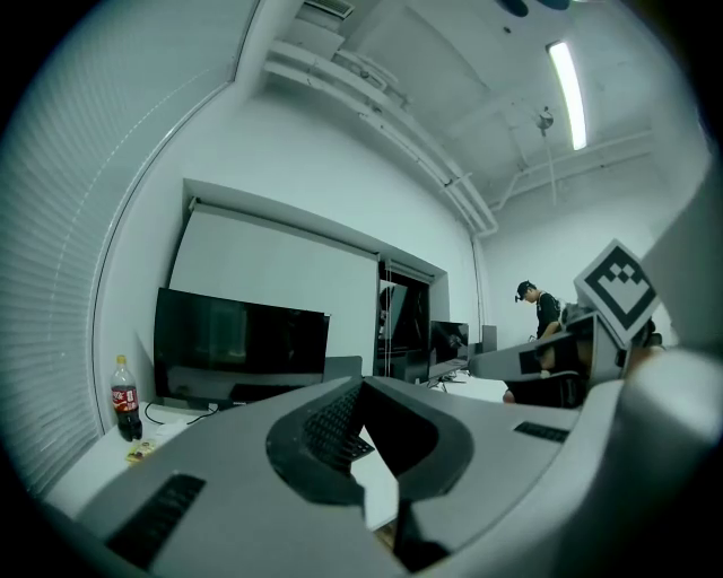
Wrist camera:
depth margin pixel (484, 256) over the monitor at (240, 346) (centimetres) = 190.3
more distant of pixel (234, 377) / pixel (316, 132) = pixel (316, 132)
depth difference (pixel (510, 237) farther than pixel (345, 274)) (centimetres) = 89.8
pixel (312, 199) depth (centimetres) = 96.5
Euclidean pixel (316, 132)–the monitor at (240, 346) (centimetres) = 160.2
measured distance pixel (234, 377) to pixel (345, 274) (centimetres) = 87.9
